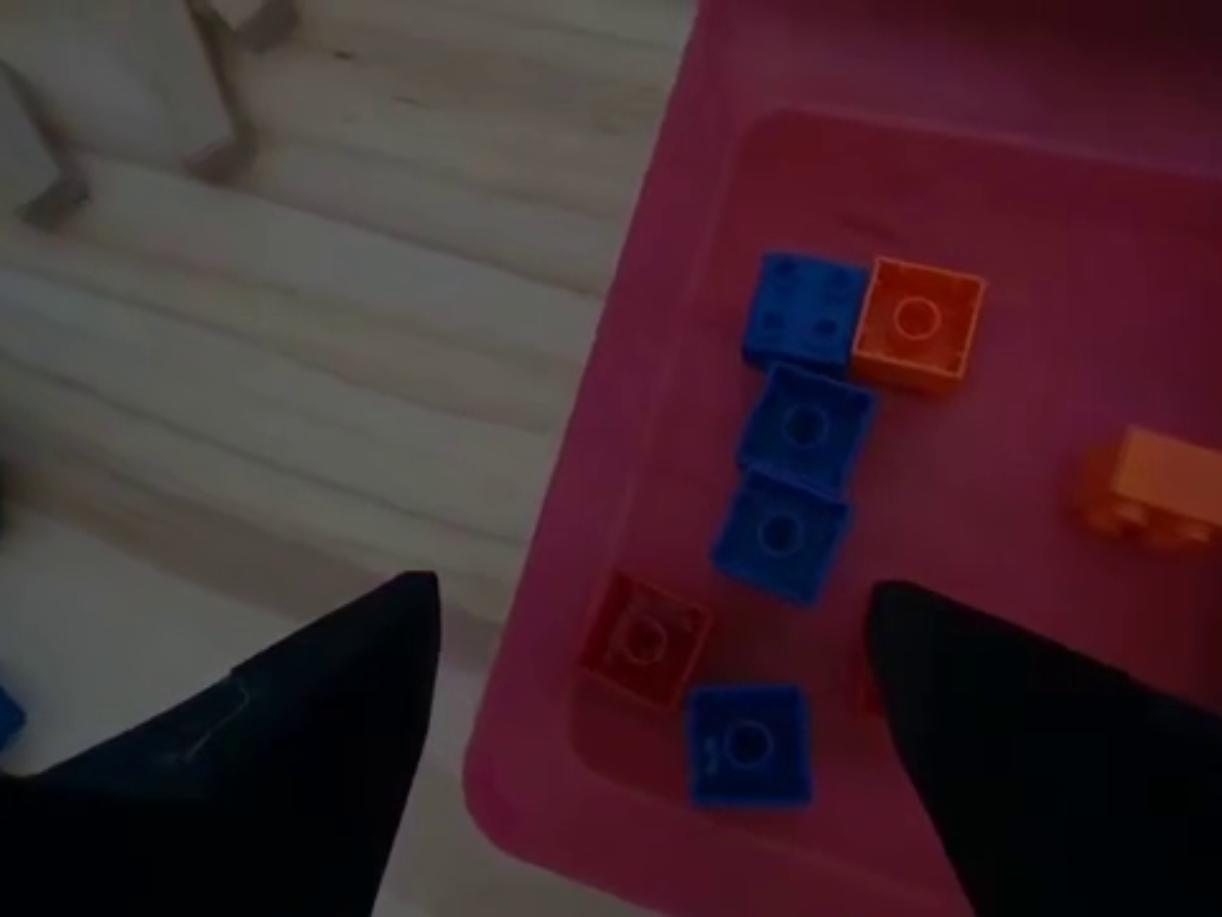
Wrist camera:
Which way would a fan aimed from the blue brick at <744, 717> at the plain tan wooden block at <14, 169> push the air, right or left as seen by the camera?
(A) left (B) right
A
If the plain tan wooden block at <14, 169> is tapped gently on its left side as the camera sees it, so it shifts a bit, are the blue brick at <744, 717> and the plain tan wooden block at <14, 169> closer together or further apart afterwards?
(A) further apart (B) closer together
B
